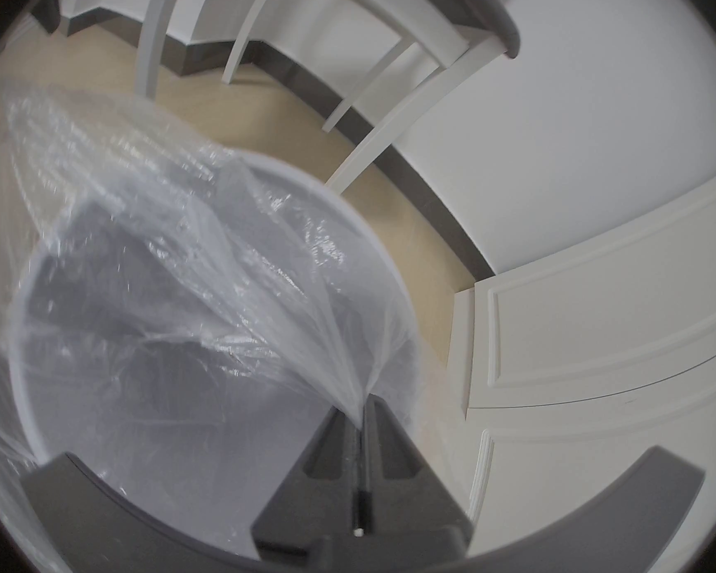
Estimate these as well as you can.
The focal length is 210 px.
Of point 479,320 and point 544,330, the shallower in depth is point 544,330.
The camera sees point 355,203 at a depth of 53.6 centimetres.
Measured from the camera, point 387,195 is 65.5 centimetres away.
Looking at point 501,427 and point 355,190, the camera sits closer to point 501,427.
The camera is separated from point 485,252 by 79.8 centimetres.
